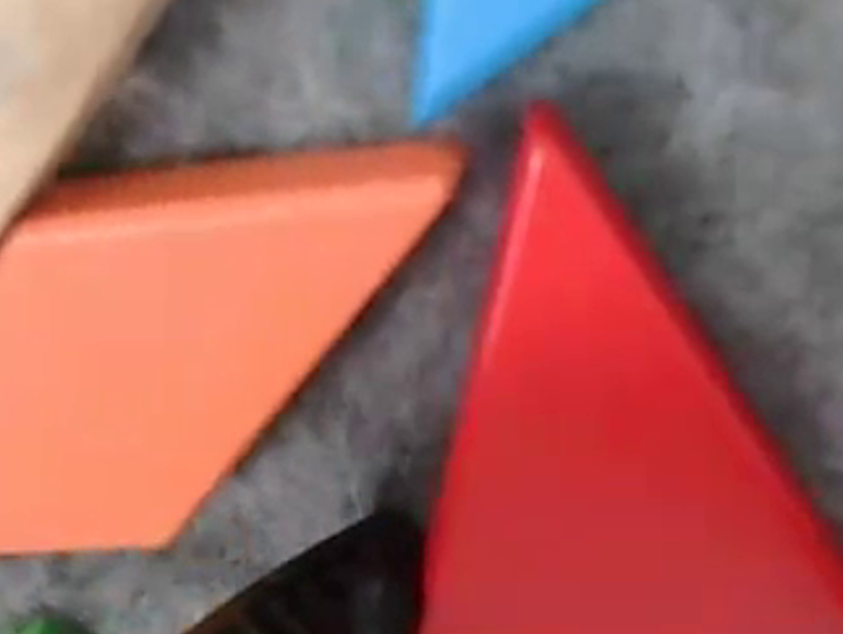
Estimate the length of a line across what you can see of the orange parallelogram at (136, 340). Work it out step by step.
True size ≈ 2.5 cm
Opposite edges: (6, 232), (255, 439)
Size in the image = sqrt((255 - 6)^2 + (439 - 232)^2) = 324 px
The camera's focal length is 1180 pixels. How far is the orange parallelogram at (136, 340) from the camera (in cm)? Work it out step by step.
Distance = focal length * true size / size in the image = 1180 * 2.5 / 324 = 9.1 cm
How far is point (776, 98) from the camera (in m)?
0.088
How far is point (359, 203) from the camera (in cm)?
8.6
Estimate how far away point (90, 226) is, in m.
0.090
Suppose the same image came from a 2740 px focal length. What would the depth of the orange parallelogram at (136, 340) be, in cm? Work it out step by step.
Distance = focal length * true size / size in the image = 2740 * 2.5 / 324 = 21.1 cm
